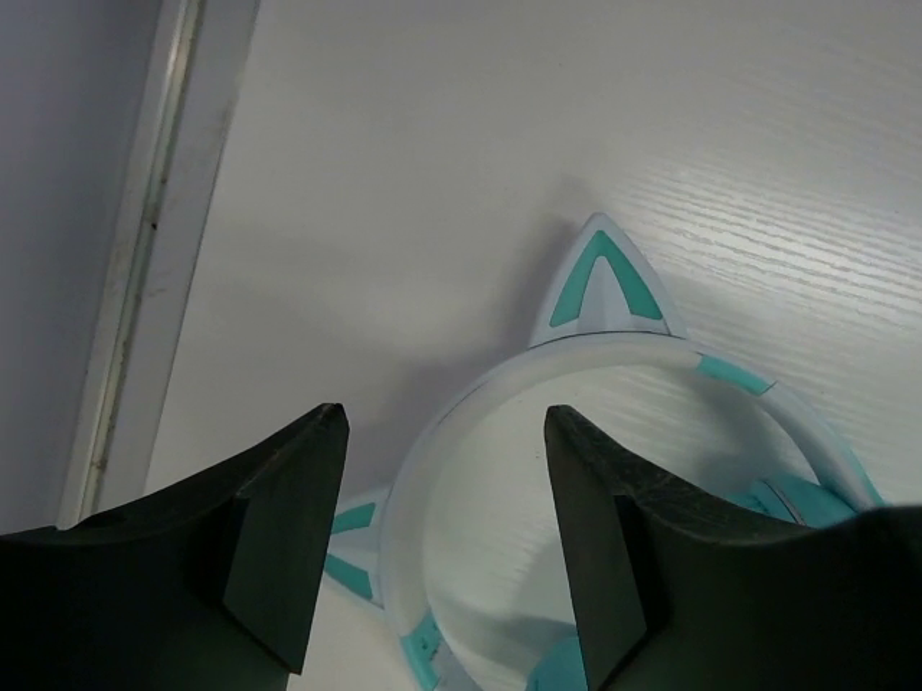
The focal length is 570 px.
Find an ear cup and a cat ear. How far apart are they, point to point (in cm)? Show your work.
Ear cup: pixel (785, 497), depth ≈ 18.4 cm
Cat ear: pixel (607, 288), depth ≈ 19.3 cm
Difference in the image plane ≈ 9.0 cm
Depth difference = 19.3 − 18.4 = 0.9 cm
Total distance = √(difference in the image plane² + depth difference²) = √(9.0² + 0.9²) = 9.0 cm
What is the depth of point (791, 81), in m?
0.197
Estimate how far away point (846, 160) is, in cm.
20.0
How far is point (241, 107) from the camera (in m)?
0.215
